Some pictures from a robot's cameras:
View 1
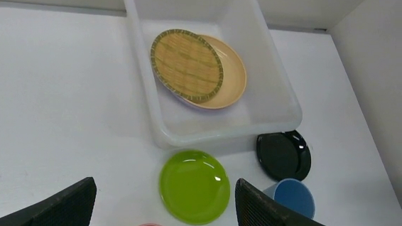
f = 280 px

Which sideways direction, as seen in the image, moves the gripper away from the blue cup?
Left.
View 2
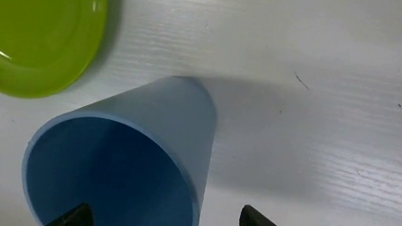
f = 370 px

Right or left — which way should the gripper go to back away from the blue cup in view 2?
Right.
